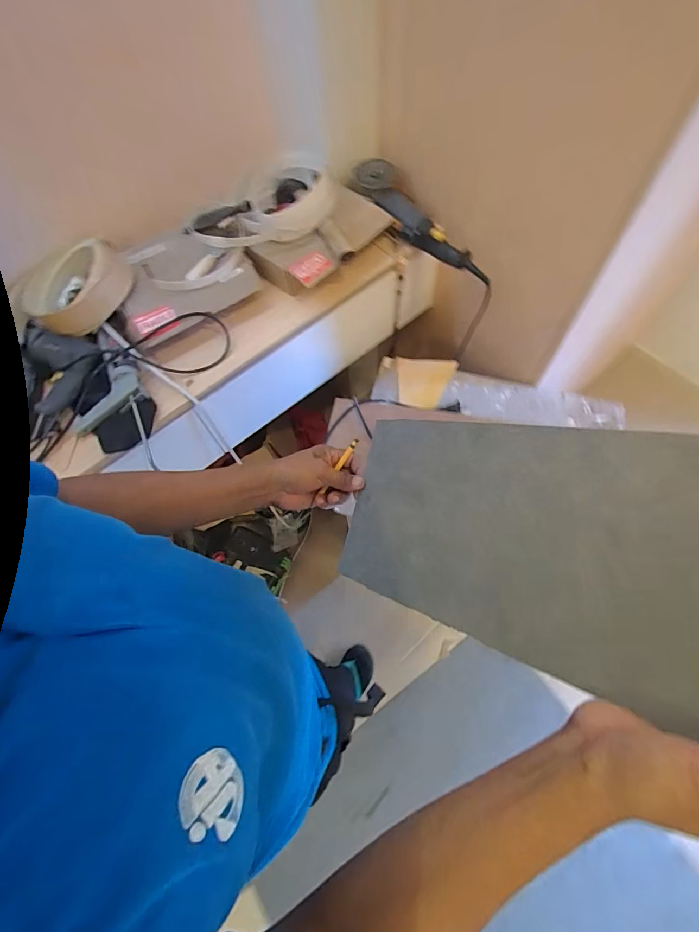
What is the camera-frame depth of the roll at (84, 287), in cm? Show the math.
Opposite edges: (114, 249), (38, 325)
True size parallel to the image plane ≈ 21.1 cm
Size in the image = √((114 - 38)² + (325 - 249)²) = 107 px
Focal length ≈ 430 px
Depth = focal length × true size / size in the image = 430 × 21.1 / 107 = 84.8 cm
